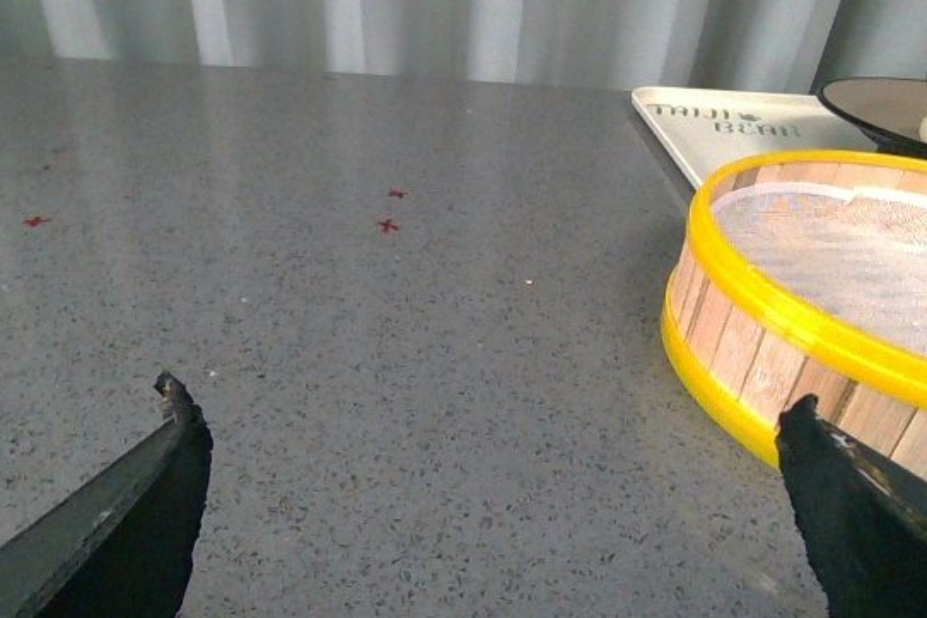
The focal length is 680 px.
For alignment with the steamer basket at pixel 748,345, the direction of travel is right.
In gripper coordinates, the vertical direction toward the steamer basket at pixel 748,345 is down.
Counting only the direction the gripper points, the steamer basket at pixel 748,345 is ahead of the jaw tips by 136 mm.
